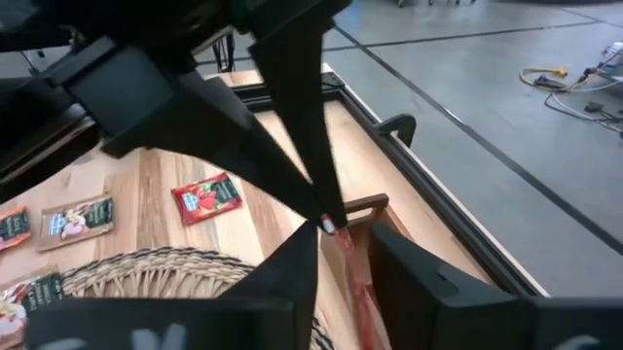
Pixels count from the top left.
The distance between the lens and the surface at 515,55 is 319cm.
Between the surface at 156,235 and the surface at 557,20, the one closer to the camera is the surface at 156,235.
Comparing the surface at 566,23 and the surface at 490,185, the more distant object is the surface at 566,23.
